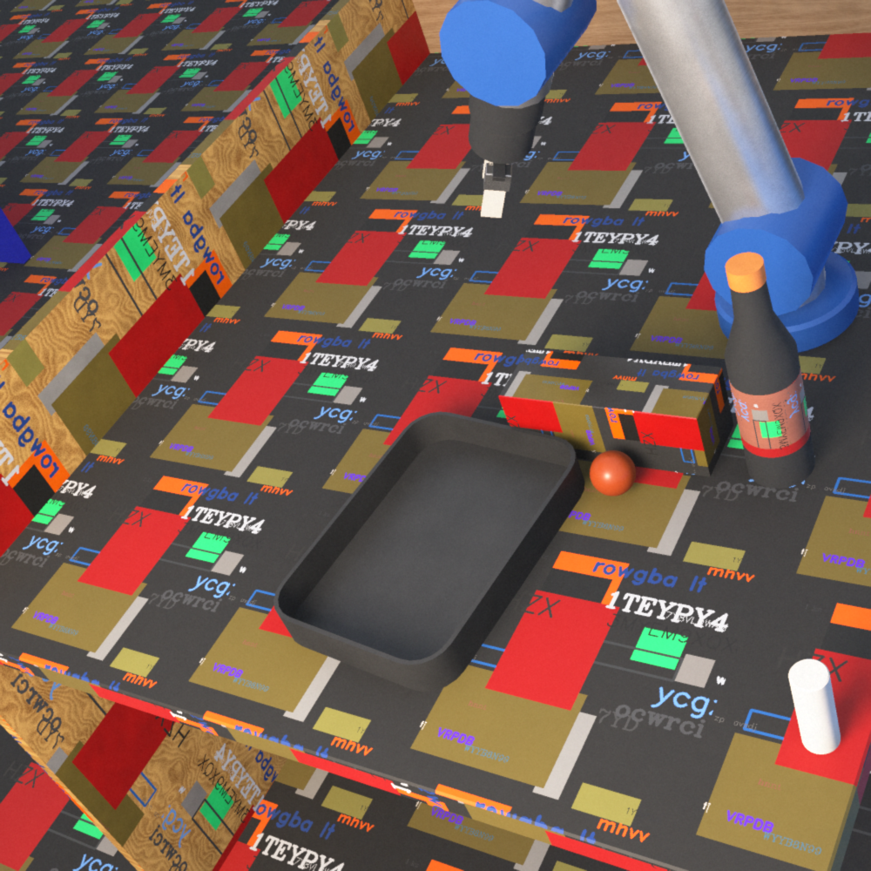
Can you tell how far the ball at (612,473) is from the camera? Answer in cm. Tell me briefly.
Answer: It's roughly 116.2 cm from the lens.
Checking: how far is the box at (624,408) from the tray at (431,549)? Answer in cm. Tell me briefly.
Answer: That's roughly 22.7 cm.
In three-dimensional space, how far apart are the bottle at (766,381) and the ball at (612,473)? Answer in cm. Tell me briefly.
Answer: Estimated: 17.6 cm.
Please report the distance between the lens and the box at (624,408). Answer in cm. Tell me briefly.
Answer: About 116.1 cm from the camera.
how far away is the tray at (431,549) from the camera in this shot
Answer in cm. Tell me briefly.
Answer: Looks like 121.1 cm.
Distance, point (145,470) to point (426,650)? Answer in cm. Tell me briefly.
Answer: Roughly 48.0 cm.
What is the distance between the camera and point (426,650)? Answer in cm. Tell me briefly.
Answer: Roughly 112.3 cm.
